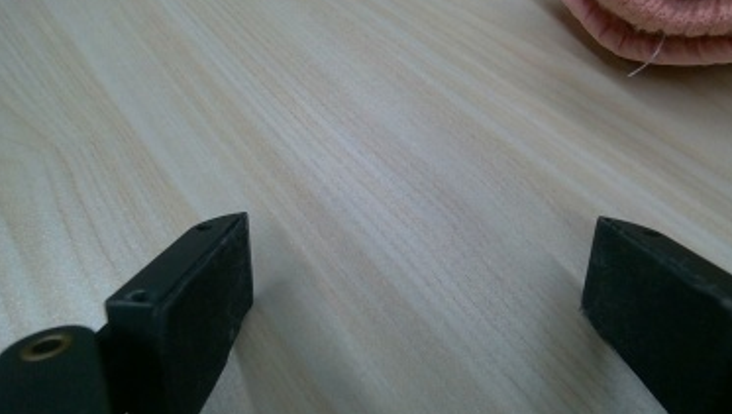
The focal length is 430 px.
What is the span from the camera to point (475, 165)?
12.2 centimetres

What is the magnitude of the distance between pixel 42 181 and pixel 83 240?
0.084 ft

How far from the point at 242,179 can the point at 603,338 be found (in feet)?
0.326

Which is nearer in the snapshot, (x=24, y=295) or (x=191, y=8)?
(x=24, y=295)

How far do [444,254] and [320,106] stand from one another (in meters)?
0.061

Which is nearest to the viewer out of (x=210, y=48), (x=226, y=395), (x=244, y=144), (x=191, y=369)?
(x=191, y=369)

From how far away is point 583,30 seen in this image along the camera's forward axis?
149 millimetres

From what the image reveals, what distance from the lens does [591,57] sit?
0.468ft

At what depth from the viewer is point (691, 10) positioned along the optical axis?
0.106 meters

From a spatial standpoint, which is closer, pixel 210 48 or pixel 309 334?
pixel 309 334

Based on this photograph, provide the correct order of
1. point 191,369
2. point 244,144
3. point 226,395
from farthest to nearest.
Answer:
point 244,144 > point 226,395 > point 191,369

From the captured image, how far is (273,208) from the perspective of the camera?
11.7 cm

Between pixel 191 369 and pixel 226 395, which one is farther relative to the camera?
pixel 226 395

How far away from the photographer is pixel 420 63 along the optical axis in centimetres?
14.2

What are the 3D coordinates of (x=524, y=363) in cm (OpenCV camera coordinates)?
(3.6, 3.6, 9.6)

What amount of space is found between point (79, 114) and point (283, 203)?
0.245 feet

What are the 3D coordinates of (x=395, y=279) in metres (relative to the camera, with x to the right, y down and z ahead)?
(0.007, 0.018, 0.107)

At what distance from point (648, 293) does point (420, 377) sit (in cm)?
4.9

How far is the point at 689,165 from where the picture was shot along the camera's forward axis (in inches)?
4.78

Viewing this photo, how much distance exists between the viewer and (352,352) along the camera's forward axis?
9.8 cm

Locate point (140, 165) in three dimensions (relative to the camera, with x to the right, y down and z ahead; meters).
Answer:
(-0.065, -0.012, 0.125)

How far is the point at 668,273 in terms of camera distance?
6.6 centimetres

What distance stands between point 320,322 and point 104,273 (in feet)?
0.186
